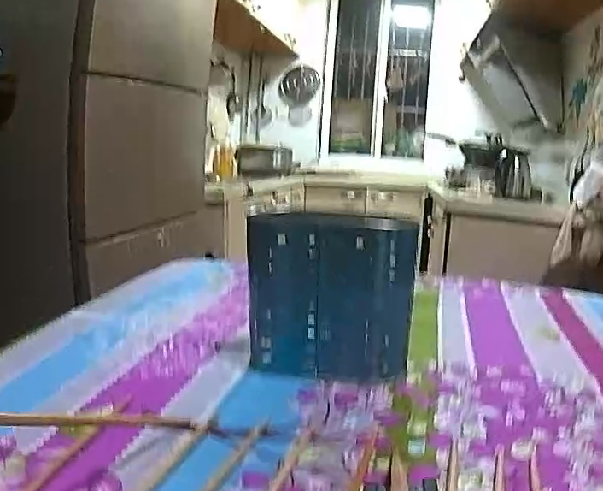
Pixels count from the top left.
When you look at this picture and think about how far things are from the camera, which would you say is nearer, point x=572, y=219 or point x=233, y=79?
point x=572, y=219
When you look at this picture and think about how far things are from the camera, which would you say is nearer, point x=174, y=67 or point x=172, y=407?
point x=172, y=407
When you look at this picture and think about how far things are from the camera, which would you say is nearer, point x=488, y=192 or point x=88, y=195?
point x=88, y=195
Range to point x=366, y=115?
~12.2ft
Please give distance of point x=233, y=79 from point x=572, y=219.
~8.1ft
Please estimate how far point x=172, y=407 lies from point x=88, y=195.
~2.4ft
